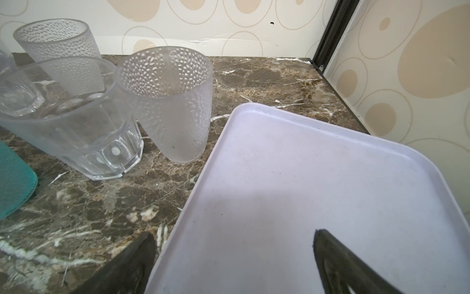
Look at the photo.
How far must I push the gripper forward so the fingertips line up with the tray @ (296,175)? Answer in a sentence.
The forward distance from the fingertips along the gripper's axis to the tray @ (296,175) is 4.0 inches.

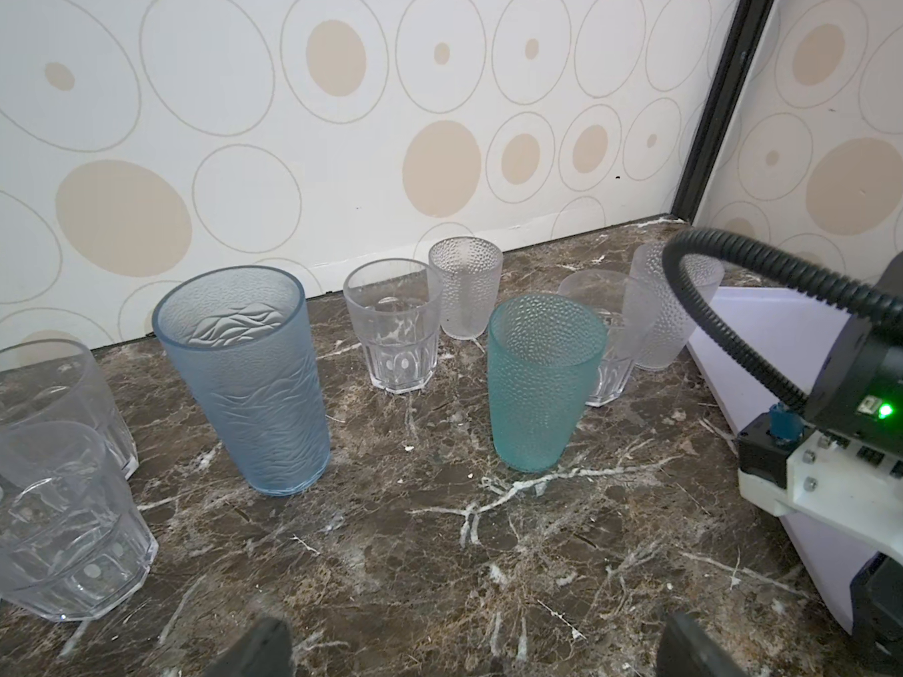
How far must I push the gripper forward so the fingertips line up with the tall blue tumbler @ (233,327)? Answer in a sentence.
The forward distance from the fingertips along the gripper's axis to the tall blue tumbler @ (233,327) is 9.1 inches.

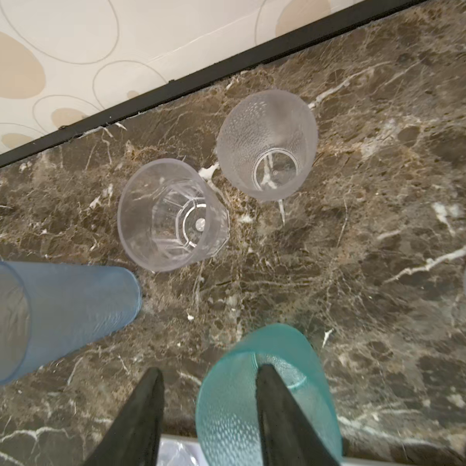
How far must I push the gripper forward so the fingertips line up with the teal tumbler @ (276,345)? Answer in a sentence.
The forward distance from the fingertips along the gripper's axis to the teal tumbler @ (276,345) is 1.9 inches.

